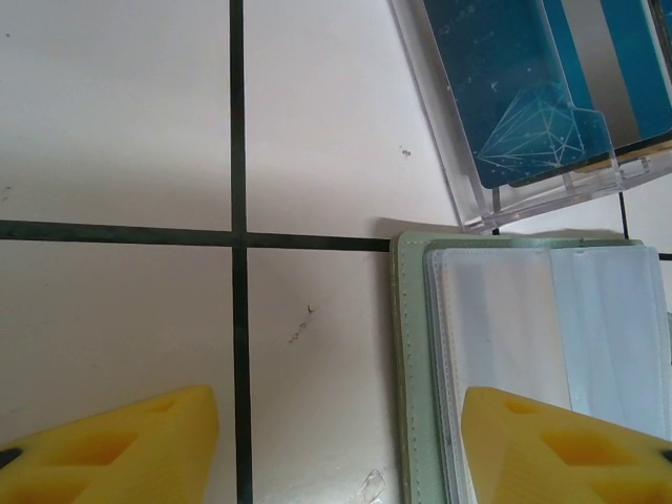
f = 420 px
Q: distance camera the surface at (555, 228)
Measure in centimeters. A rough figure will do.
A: approximately 18 centimeters
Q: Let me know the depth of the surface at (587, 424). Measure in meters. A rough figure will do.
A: approximately 0.07 meters
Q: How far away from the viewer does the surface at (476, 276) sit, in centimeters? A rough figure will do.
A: approximately 14 centimeters
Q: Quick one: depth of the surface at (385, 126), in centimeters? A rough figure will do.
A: approximately 14 centimeters
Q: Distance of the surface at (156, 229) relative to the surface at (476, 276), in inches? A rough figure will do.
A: approximately 4 inches
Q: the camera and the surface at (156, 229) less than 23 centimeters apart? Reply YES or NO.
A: YES
